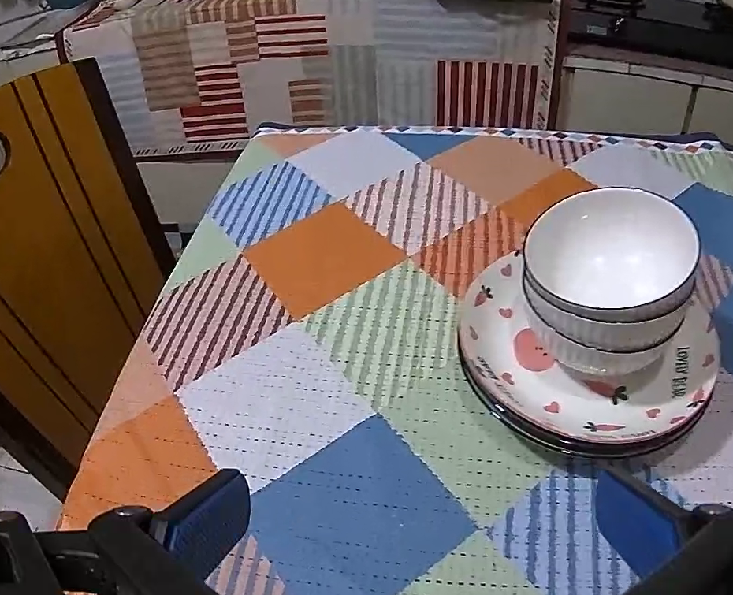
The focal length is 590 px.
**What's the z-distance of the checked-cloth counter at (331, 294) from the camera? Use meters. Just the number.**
0.523

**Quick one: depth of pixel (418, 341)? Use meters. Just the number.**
0.474

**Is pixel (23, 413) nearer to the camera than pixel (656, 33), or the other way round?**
pixel (23, 413)

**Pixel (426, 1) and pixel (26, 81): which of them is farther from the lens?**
pixel (426, 1)

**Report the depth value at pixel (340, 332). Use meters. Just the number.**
0.489

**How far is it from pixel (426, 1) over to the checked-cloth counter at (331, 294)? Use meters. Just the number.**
1.019

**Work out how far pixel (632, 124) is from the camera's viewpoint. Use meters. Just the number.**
1.367

